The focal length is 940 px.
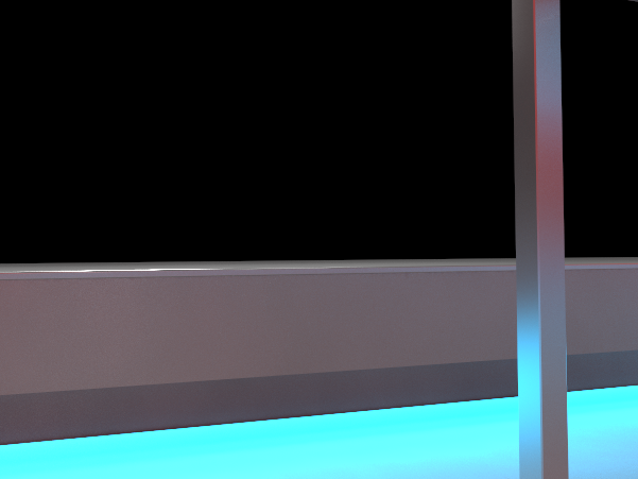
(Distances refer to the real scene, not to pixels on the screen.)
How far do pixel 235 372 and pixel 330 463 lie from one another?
0.19 meters

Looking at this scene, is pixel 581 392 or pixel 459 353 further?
pixel 581 392

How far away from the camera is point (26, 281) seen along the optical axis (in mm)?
1183

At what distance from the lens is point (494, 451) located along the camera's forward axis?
4.33ft

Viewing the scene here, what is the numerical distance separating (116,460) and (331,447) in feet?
0.98

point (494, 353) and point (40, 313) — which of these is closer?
point (40, 313)

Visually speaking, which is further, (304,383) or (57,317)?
(304,383)

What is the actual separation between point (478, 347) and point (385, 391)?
0.74 feet

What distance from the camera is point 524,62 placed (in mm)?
683

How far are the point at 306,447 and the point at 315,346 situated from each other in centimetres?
14

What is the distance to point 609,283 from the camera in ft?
5.44

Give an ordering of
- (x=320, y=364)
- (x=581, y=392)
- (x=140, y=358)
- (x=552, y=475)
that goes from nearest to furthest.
(x=552, y=475) < (x=140, y=358) < (x=320, y=364) < (x=581, y=392)

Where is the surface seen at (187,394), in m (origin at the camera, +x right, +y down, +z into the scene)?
(-0.21, 0.24, 1.50)

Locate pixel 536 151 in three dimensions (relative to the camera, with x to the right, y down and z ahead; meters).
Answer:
(0.15, -0.06, 0.67)

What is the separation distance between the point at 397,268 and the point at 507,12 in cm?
138

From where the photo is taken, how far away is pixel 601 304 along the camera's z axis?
1.65 m

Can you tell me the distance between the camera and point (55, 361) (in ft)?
3.94

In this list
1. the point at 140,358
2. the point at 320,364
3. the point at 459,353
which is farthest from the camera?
the point at 459,353

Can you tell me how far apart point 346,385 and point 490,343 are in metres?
0.26

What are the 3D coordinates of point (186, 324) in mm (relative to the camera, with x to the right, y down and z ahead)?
(-181, 116, 1286)

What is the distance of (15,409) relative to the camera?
137 centimetres

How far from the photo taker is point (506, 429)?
1481mm

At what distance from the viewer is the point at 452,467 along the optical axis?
123 cm
